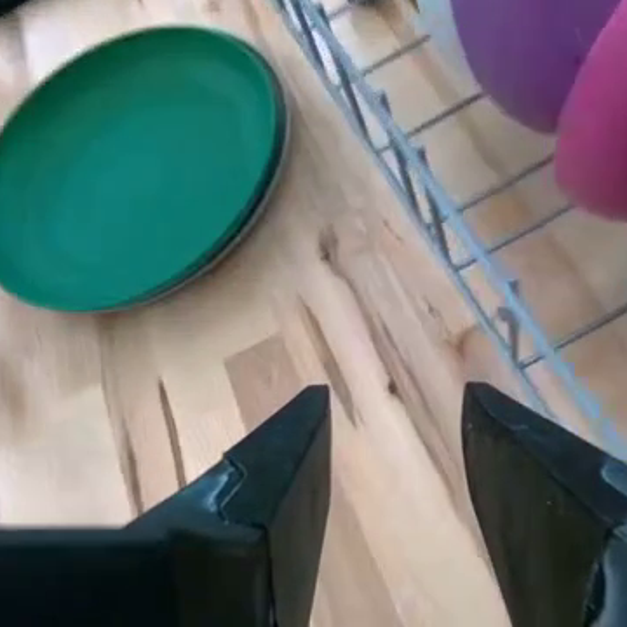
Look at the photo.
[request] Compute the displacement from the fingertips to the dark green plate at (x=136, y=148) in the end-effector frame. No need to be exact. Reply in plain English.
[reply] Should be 188 millimeters left, 19 millimeters up and 379 millimeters forward.
